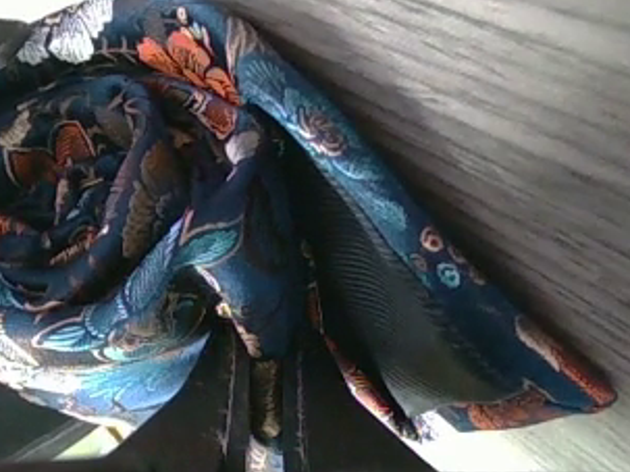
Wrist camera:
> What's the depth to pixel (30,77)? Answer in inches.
About 6 inches.
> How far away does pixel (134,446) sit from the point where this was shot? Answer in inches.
About 3 inches.
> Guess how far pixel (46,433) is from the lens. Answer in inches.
About 7 inches.
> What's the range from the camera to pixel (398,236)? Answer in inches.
About 4 inches.
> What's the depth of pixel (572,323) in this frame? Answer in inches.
About 4 inches.
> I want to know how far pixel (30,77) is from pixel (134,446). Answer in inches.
About 3 inches.
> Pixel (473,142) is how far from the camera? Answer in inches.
About 4 inches.
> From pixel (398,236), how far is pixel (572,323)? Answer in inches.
About 1 inch.
